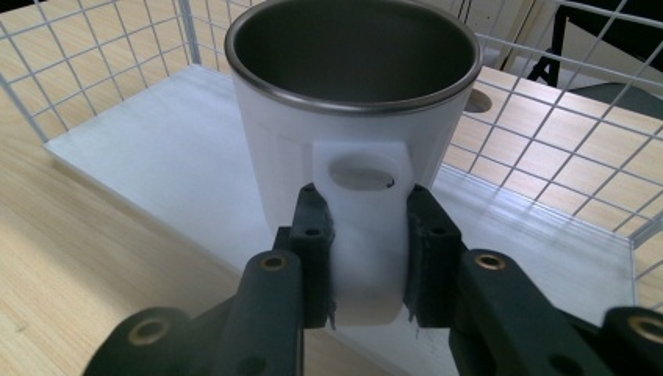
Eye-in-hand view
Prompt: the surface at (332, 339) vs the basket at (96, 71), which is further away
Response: The basket at (96, 71) is further away.

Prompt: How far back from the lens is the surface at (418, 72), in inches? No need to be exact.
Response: The camera is 7 in from the surface at (418, 72).

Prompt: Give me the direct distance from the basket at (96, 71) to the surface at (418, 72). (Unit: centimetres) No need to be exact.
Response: Close to 35 cm.

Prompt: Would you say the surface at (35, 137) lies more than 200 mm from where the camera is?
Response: Yep

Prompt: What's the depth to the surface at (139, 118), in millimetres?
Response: 281 mm, roughly.

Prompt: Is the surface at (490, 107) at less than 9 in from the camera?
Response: Nope

